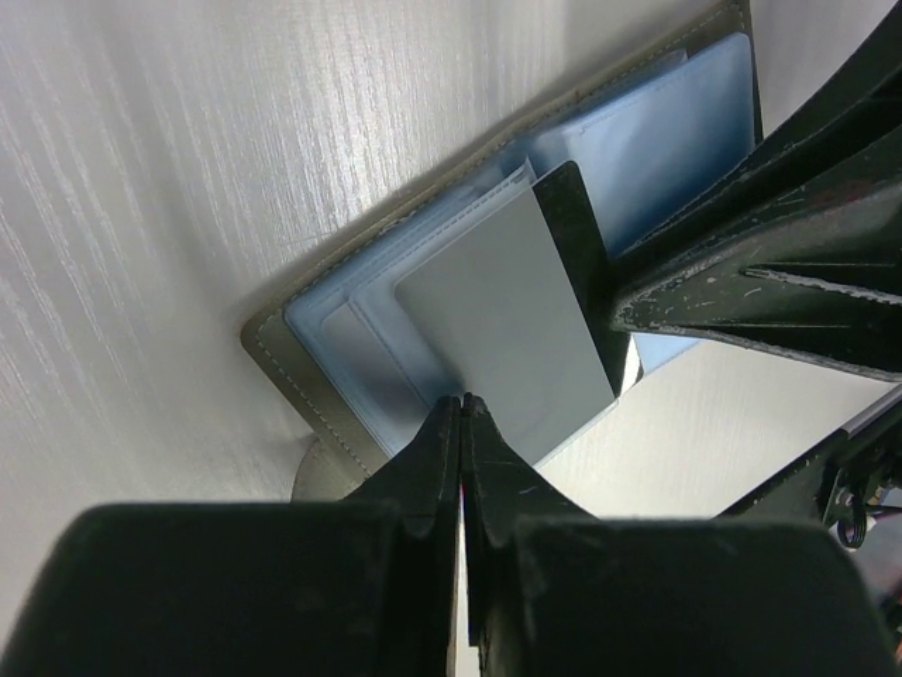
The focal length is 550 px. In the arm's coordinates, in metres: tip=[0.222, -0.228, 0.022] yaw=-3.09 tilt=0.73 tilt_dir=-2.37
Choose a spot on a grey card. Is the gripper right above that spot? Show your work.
Grey card: at (493, 303)
Where the gripper would land: (436, 390)
Gap right in the picture ≈ 0.009 m
Gap up in the picture ≈ 0.030 m
Picture right, in the arm's axes = (cos(yaw), sin(yaw)) = (cos(-3.09), sin(-3.09)) = (-0.999, -0.052)
Picture up, in the arm's axes = (-sin(yaw), cos(yaw)) = (0.052, -0.999)
Move = gap right × picture right + gap up × picture up = 0.009 × (-0.999, -0.052) + 0.030 × (0.052, -0.999) = (-0.007, -0.030) m
Goal = tip + move = (0.222, -0.228) + (-0.007, -0.030) = (0.215, -0.258) m
Length of the move = √((-0.007)² + (-0.030)²) = 0.031 m
Lined up (within 0.02 m)? 0.031 ≥ 0.02, so no
